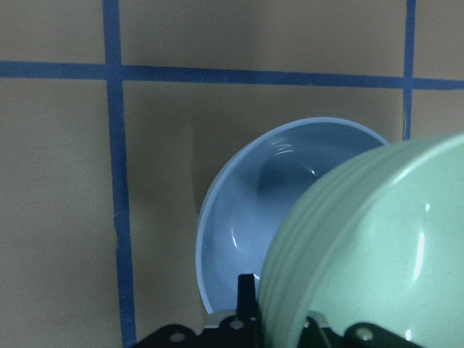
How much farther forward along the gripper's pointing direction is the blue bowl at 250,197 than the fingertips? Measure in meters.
0.090 m

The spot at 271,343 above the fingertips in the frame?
no

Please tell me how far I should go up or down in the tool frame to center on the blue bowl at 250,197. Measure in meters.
0.031 m up

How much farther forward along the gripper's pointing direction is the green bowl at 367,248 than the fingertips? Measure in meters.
0.016 m

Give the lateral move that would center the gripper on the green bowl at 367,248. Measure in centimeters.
5.6 cm to the right

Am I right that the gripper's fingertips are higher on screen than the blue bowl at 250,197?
no

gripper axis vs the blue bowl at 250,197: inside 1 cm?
no

